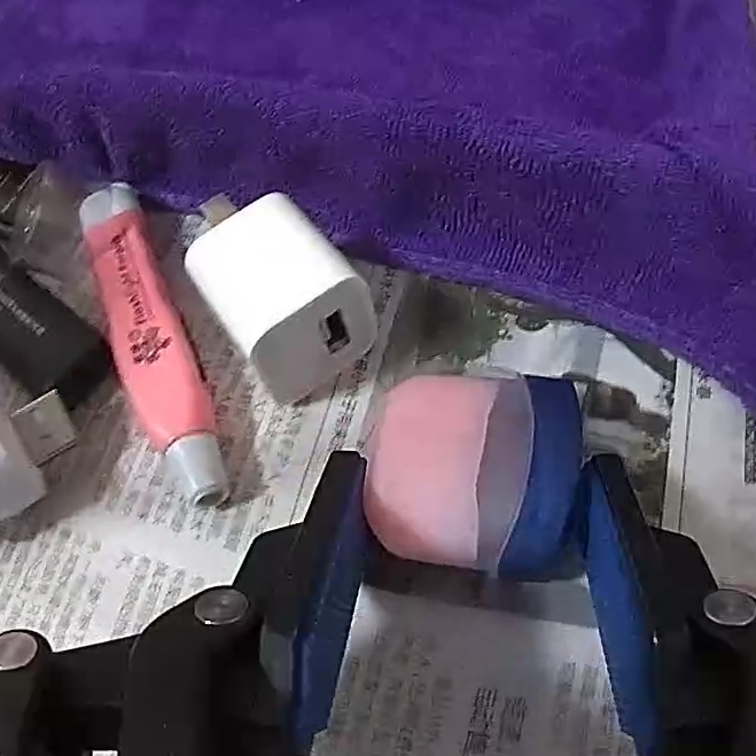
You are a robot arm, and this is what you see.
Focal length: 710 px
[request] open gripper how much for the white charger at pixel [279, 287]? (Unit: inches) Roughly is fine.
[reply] Somewhere near 1 in.
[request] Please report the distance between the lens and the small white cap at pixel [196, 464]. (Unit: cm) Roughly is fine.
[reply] Approximately 12 cm.
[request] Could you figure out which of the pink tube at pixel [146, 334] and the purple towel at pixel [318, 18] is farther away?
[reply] Looks like the purple towel.
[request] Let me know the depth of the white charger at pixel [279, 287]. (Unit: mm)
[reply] Roughly 122 mm from the viewpoint.
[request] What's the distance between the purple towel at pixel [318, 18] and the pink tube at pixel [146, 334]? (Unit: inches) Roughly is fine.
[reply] My estimate is 5 in.
